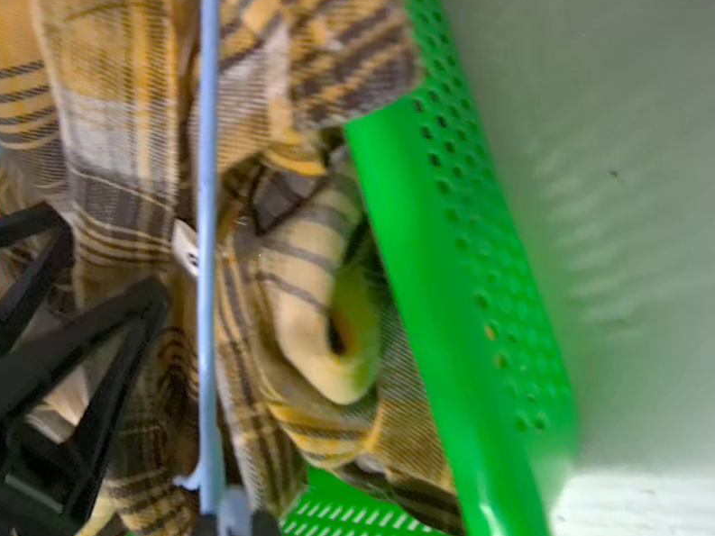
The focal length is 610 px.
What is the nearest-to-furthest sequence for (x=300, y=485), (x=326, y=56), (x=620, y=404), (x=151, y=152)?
(x=326, y=56) → (x=151, y=152) → (x=620, y=404) → (x=300, y=485)

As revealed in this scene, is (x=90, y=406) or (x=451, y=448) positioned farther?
(x=90, y=406)

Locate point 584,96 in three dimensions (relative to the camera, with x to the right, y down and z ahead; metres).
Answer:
(0.065, -0.049, 0.195)

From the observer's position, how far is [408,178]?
0.128 m

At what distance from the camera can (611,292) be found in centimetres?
20.2

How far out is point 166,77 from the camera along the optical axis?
0.523 ft

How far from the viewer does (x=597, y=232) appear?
0.201 m

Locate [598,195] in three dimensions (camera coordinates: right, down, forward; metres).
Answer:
(0.068, -0.021, 0.199)

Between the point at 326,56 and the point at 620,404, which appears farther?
the point at 620,404

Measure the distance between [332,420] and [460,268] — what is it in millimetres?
87

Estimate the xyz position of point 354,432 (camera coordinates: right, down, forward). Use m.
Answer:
(-0.003, 0.048, 0.203)

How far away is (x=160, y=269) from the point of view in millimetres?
195

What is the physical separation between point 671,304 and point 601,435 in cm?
4.5

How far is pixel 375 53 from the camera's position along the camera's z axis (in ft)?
0.402

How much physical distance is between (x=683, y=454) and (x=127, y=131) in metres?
0.180

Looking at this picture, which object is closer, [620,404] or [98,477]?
[98,477]

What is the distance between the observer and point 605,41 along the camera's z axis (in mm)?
188

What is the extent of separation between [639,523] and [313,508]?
0.374 feet

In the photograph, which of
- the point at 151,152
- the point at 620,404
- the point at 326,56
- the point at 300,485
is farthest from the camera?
the point at 300,485

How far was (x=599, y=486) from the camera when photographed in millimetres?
216

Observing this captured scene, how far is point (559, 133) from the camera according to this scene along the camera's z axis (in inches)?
7.96

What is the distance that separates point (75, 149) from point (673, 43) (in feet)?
0.567

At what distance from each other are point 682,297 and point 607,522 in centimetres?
7.2
